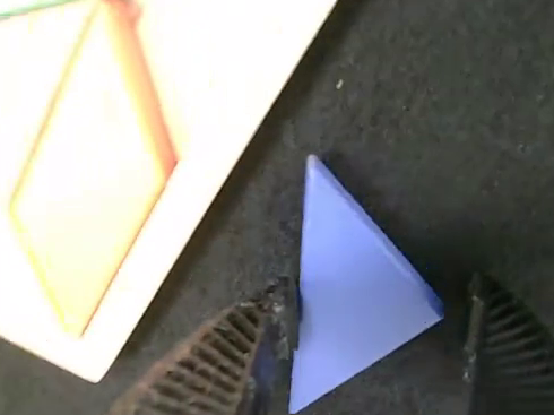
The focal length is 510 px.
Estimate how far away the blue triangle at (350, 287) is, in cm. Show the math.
Physical span ≈ 3.3 cm
Endpoints: (300, 284), (434, 293)
Span in pixels = √((434 − 300)² + (293 − 284)²) = 134 px
Distance from the camera = focal length × physical span / span in pixels = 510 × 3.3 / 134 = 12.6 cm
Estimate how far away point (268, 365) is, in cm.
11.1
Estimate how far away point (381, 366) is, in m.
0.137
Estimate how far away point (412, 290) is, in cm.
12.3
